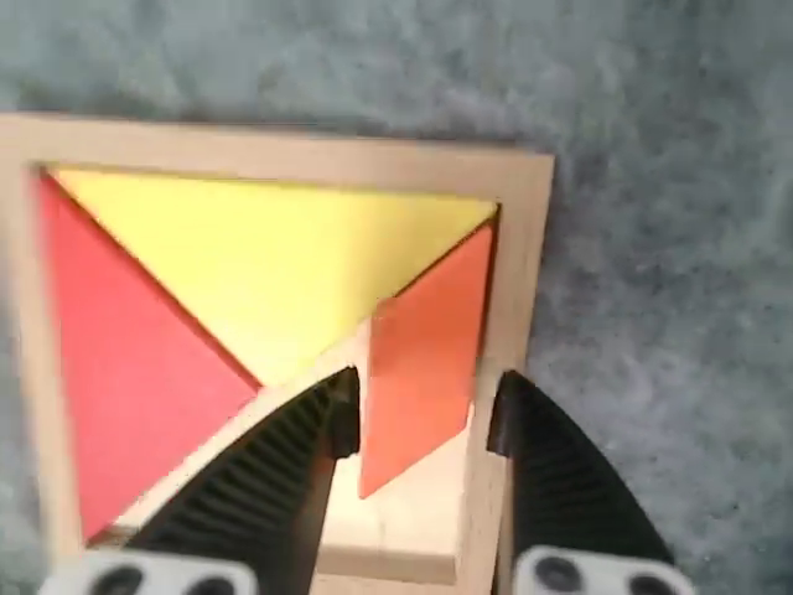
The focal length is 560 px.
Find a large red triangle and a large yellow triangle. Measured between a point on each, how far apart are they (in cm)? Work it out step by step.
Large red triangle: pixel (125, 360), depth ≈ 13.8 cm
Large yellow triangle: pixel (284, 247), depth ≈ 12.9 cm
Offset in the image plane ≈ 4.9 cm
Depth offset = 13.8 - 12.9 = 0.9 cm
Straight-line distance = √(offset in the image plane² + depth offset²) = √(4.9² + 0.9²) = 5.0 cm
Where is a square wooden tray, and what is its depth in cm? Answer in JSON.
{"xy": [528, 247], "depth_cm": 12.7}
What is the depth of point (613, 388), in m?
0.143
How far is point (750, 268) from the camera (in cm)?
13.2
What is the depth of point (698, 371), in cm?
14.0
